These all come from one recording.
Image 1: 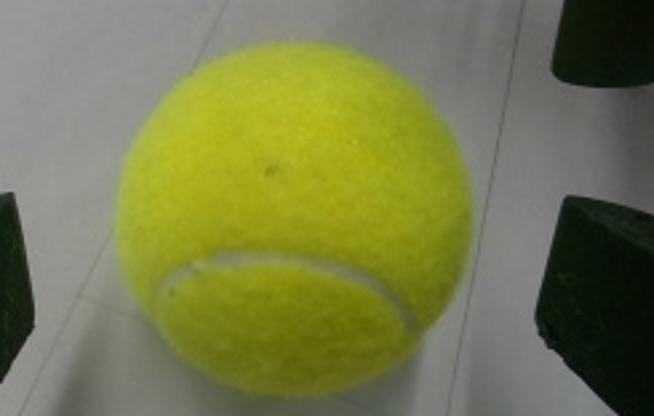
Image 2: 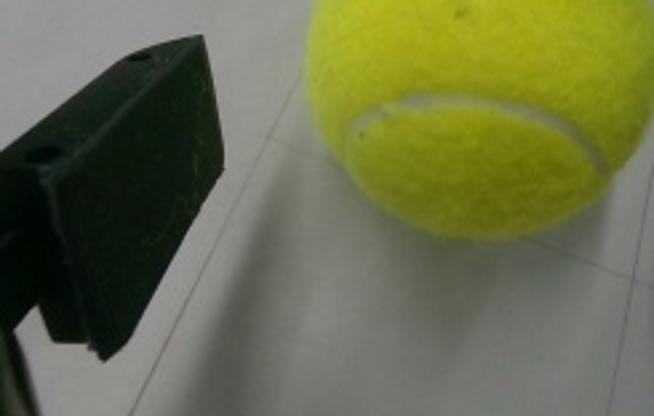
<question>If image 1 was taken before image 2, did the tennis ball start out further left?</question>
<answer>Yes</answer>
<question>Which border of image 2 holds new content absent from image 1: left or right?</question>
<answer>Left</answer>
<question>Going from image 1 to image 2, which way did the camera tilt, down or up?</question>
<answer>Down</answer>
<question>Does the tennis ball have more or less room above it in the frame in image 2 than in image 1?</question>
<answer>Less</answer>
